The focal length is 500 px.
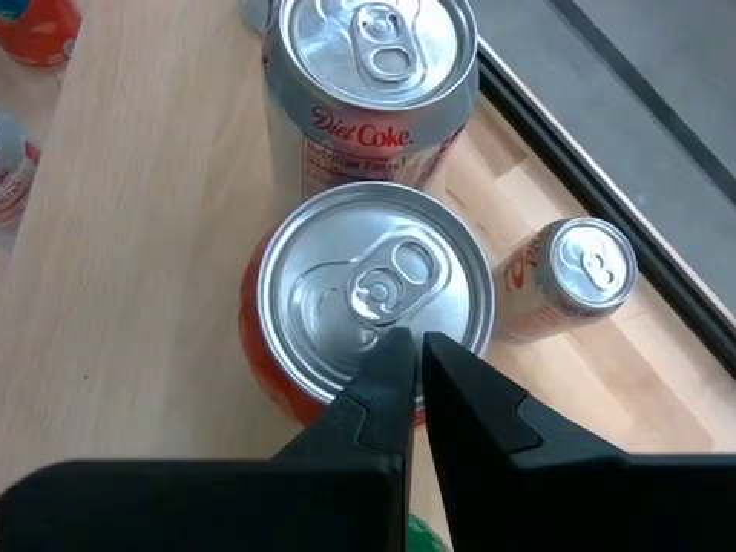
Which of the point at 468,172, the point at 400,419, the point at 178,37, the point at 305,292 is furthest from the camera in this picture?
the point at 468,172

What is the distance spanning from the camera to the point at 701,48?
5.343 ft

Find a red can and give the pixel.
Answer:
(376, 299)

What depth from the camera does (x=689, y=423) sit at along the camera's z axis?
39.1 cm

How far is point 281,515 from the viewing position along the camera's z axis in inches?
1.46

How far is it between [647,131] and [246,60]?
1.602 meters

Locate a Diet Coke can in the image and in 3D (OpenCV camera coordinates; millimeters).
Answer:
(371, 77), at (1, -51, 129)

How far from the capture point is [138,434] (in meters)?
0.210

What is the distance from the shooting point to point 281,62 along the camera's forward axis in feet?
0.433

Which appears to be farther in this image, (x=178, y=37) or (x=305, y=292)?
(x=178, y=37)

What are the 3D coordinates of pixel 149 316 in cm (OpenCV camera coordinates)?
(-9.7, 1.8, 22.3)

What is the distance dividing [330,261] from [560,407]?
327 mm

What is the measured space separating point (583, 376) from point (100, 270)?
13.58 inches

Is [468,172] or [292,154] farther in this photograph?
[468,172]

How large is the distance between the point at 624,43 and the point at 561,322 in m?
1.676

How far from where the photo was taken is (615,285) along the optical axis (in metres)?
0.285

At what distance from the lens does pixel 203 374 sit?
220 millimetres

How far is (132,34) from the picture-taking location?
260 millimetres

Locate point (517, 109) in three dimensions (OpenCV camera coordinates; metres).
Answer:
(0.133, -0.148, 0.438)
